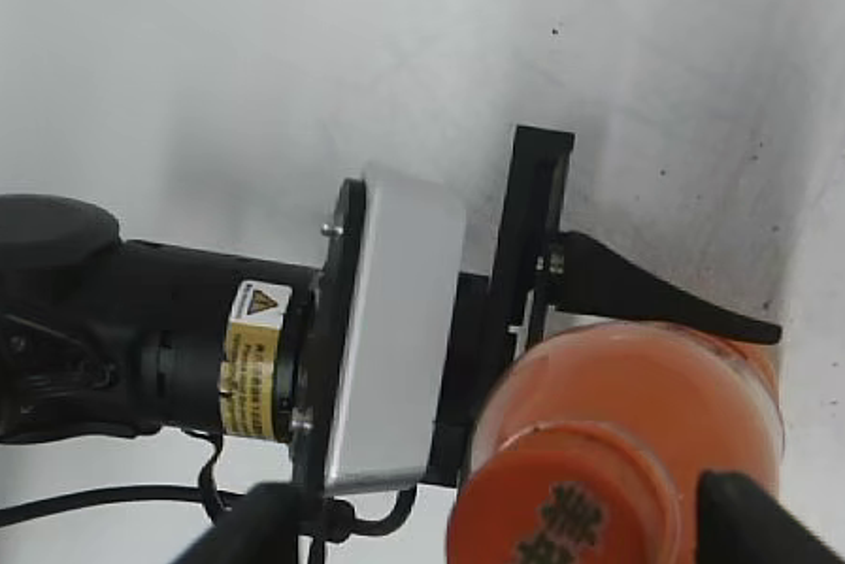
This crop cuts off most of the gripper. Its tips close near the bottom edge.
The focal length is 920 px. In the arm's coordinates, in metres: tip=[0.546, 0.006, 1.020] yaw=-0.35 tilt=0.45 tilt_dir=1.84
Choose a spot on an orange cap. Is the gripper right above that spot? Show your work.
Orange cap: pixel (555, 527)
Where the gripper would land: (517, 531)
Gap right in the image: about 0.005 m
Gap up in the image: about 0.001 m
Image right, in the arm's axes = (cos(yaw), sin(yaw)) = (cos(-0.35), sin(-0.35)) = (0.939, -0.343)
Image up, in the arm's axes = (-sin(yaw), cos(yaw)) = (0.343, 0.939)
Move = gap right * image right + gap up * image up = 0.005 * (0.939, -0.343) + 0.001 * (0.343, 0.939) = (0.005, -0.001) m
New position = tip + move = (0.546, 0.006) + (0.005, -0.001) = (0.551, 0.005) m
Length of the move = sqrt(0.005^2 + (-0.001)^2) = 0.005 m
Lined up (within 0.02 m)? 0.005 < 0.02, so yes
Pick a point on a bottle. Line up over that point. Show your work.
Bottle: pixel (598, 436)
Where the gripper would land: (517, 531)
Gap right in the image: about 0.009 m
Gap up in the image: about 0.012 m
Image right, in the arm's axes = (cos(yaw), sin(yaw)) = (cos(-0.35), sin(-0.35)) = (0.939, -0.343)
Image up, in the arm's axes = (-sin(yaw), cos(yaw)) = (0.343, 0.939)
Move = gap right * image right + gap up * image up = 0.009 * (0.939, -0.343) + 0.012 * (0.343, 0.939) = (0.013, 0.008) m
New position = tip + move = (0.546, 0.006) + (0.013, 0.008) = (0.559, 0.014) m
Length of the move = sqrt(0.013^2 + 0.008^2) = 0.015 m
Already lined up (within 0.02 m)? 0.015 < 0.02, so yes
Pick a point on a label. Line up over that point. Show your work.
Label: pixel (259, 310)
Where the gripper would land: (517, 531)
Gap right in the image: about -0.109 m
Gap up in the image: about 0.030 m
Image right, in the arm's axes = (cos(yaw), sin(yaw)) = (cos(-0.35), sin(-0.35)) = (0.939, -0.343)
Image up, in the arm's axes = (-sin(yaw), cos(yaw)) = (0.343, 0.939)
Move = gap right * image right + gap up * image up = -0.109 * (0.939, -0.343) + 0.030 * (0.343, 0.939) = (-0.092, 0.066) m
New position = tip + move = (0.546, 0.006) + (-0.092, 0.066) = (0.454, 0.072) m
Length of the move = sqrt((-0.092)^2 + 0.066^2) = 0.113 m
Already lined up (within 0.02 m)? 0.113 >= 0.02, so no
